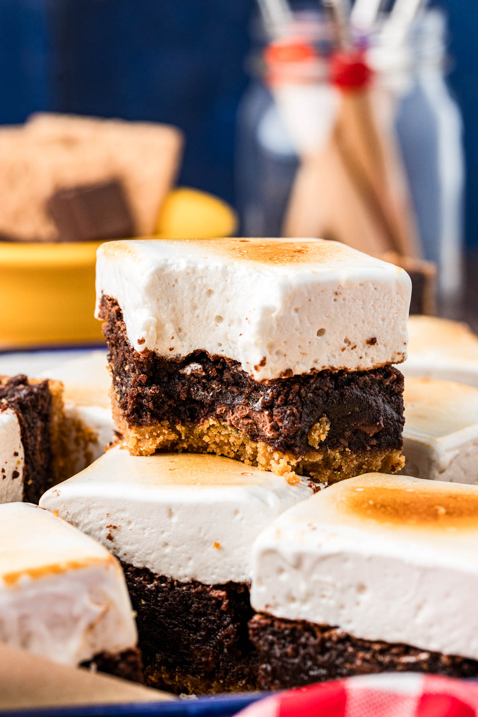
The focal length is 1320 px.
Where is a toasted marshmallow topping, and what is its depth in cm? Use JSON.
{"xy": [259, 301], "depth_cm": 26.6}
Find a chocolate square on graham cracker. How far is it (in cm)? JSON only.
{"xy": [92, 212], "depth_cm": 43.6}
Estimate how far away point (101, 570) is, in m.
0.241
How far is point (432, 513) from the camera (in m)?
0.255
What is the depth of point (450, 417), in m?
0.307
